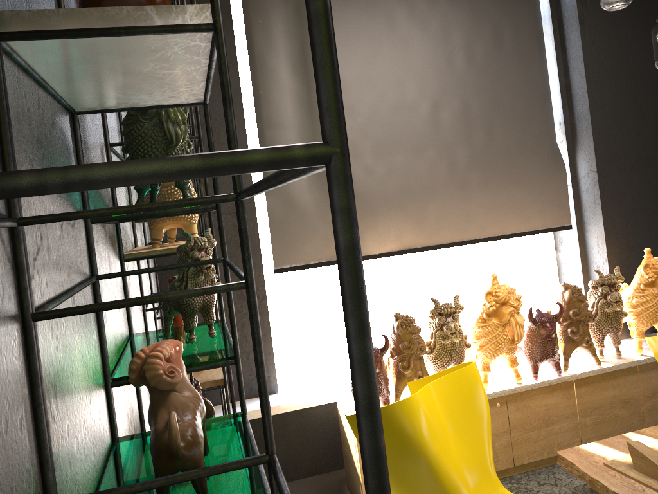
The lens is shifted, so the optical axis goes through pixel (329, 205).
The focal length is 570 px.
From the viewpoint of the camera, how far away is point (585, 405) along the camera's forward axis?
3.38 meters

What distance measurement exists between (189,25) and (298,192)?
2.89m

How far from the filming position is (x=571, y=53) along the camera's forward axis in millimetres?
4008

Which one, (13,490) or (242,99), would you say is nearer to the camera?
(13,490)

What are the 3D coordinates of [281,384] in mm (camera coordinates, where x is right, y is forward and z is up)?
(-310, 3725, -1169)

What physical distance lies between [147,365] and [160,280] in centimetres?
229

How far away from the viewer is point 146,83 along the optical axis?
0.99 meters

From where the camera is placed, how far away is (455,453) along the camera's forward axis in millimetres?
2380

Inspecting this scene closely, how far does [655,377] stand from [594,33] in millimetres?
2296

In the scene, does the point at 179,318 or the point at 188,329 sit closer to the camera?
the point at 188,329

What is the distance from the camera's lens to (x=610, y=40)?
3958mm

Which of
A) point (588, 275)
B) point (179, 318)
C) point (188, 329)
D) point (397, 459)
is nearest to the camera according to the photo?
point (188, 329)

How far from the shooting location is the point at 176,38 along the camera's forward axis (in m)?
0.77

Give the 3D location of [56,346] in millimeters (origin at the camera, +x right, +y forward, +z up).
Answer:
(-383, 799, -197)

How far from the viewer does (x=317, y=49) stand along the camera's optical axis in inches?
9.9

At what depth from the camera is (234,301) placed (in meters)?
3.50

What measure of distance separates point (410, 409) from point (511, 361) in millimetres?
1261

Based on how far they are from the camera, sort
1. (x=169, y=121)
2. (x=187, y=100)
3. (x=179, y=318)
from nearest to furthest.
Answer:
(x=187, y=100) → (x=169, y=121) → (x=179, y=318)

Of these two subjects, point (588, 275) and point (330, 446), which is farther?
point (588, 275)

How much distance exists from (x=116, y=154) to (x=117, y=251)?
0.39m

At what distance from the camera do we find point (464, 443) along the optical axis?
2440mm

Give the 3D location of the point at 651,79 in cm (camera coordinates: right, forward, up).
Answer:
(229, 403, 90)

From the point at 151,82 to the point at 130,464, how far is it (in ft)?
2.21
